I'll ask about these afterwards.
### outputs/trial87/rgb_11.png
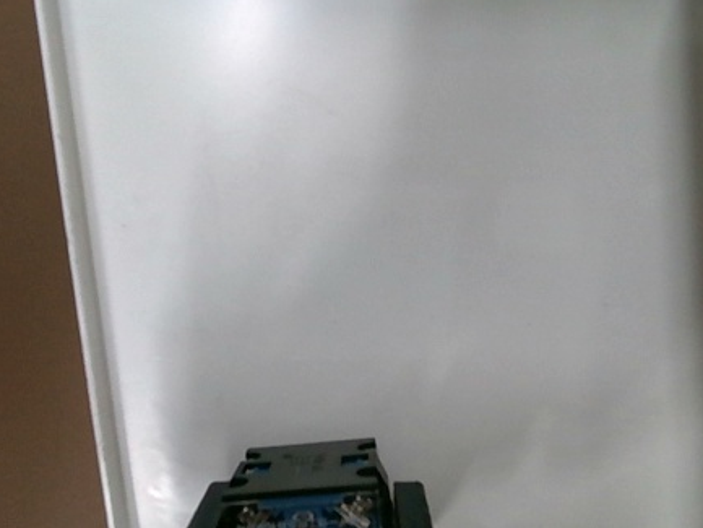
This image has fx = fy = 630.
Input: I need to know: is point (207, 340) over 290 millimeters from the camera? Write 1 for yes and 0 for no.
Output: 0
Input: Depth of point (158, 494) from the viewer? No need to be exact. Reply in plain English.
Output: Point (158, 494) appears at a camera distance of 172 millimeters.
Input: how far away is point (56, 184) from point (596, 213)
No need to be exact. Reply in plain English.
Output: Taking depth into account, point (596, 213) and point (56, 184) are 250 millimeters apart.
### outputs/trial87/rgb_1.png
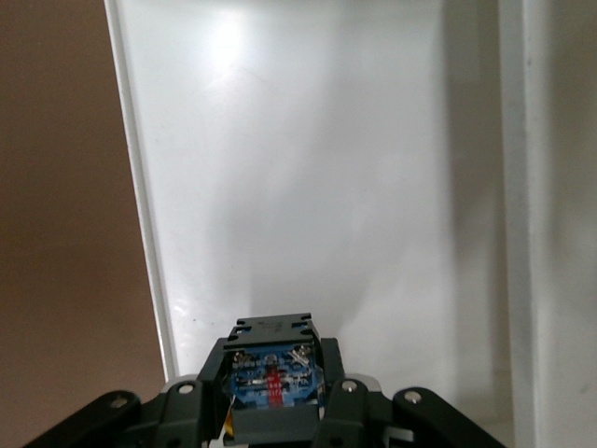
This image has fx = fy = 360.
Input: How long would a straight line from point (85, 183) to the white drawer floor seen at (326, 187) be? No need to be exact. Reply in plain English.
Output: The actual distance between point (85, 183) and the white drawer floor seen at (326, 187) is close to 246 millimeters.
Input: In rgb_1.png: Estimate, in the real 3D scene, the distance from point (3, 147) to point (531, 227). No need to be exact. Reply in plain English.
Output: Between point (3, 147) and point (531, 227), the distance is 393 millimeters.
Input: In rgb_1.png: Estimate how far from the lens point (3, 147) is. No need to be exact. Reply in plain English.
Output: The distance between the lens and point (3, 147) is 312 millimeters.
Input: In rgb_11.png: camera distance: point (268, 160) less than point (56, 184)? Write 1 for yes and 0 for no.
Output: 1
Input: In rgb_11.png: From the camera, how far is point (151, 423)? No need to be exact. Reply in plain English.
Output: From where the picture was taken, point (151, 423) is about 170 millimeters away.
